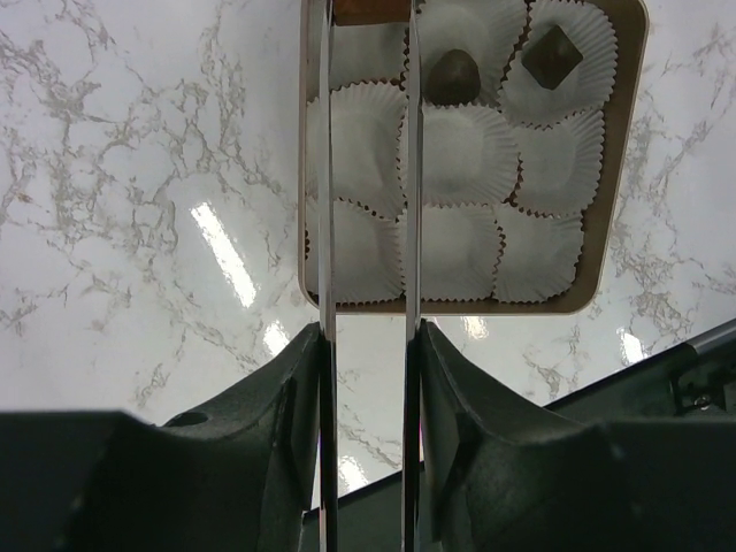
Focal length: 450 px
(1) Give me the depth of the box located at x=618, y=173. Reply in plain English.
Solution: 0.260 m, roughly.
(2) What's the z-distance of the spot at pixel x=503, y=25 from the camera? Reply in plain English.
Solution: Looks like 0.265 m.
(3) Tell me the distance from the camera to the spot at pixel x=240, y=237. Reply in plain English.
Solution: I'd estimate 0.295 m.
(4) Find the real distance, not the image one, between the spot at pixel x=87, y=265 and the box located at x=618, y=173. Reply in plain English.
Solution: That's roughly 0.331 m.
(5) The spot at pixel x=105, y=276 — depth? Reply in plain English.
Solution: Around 0.290 m.
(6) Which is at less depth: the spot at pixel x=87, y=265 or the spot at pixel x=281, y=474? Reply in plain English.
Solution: the spot at pixel x=281, y=474
